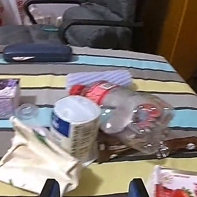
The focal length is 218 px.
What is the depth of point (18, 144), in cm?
21.3
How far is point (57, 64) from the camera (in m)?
0.425
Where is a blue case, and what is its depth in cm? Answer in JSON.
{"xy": [36, 52], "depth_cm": 41.0}
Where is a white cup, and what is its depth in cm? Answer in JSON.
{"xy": [76, 127], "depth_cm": 19.9}
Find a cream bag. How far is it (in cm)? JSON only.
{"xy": [34, 163], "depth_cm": 20.4}
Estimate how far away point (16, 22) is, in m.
0.984
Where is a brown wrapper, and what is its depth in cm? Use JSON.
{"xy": [169, 145], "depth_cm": 26.1}
